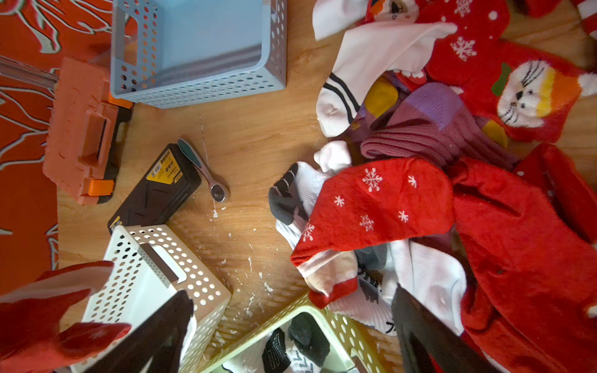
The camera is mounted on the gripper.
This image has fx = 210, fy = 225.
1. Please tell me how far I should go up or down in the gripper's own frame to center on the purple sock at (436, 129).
In the gripper frame, the vertical correction needed to align with the purple sock at (436, 129) is 42 mm up.
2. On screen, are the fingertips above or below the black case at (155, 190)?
The fingertips appear below the black case at (155, 190) in the image.
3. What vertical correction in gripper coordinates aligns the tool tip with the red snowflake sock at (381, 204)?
The TCP, moving up or down in the gripper frame to center on the red snowflake sock at (381, 204), needs to go 21 mm down.
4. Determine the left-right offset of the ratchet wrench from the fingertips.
The lateral shift required before the jaws line up with the ratchet wrench is 150 mm to the left.
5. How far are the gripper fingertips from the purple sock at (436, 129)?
The purple sock at (436, 129) sits 193 mm from the gripper's fingertips.
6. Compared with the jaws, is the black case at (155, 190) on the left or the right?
With respect to the fingers, the black case is located on the left.
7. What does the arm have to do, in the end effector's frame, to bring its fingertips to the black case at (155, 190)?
Using the gripper's own axes, the move from the fingertips to the black case at (155, 190) is 259 mm to the left, 100 mm down and 278 mm forward.
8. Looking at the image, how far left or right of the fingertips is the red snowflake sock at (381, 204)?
The TCP must translate sideways to align with the red snowflake sock at (381, 204), by 86 mm to the right.
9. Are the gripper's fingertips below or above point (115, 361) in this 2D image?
In the 2D image, the gripper's fingertips are above point (115, 361).
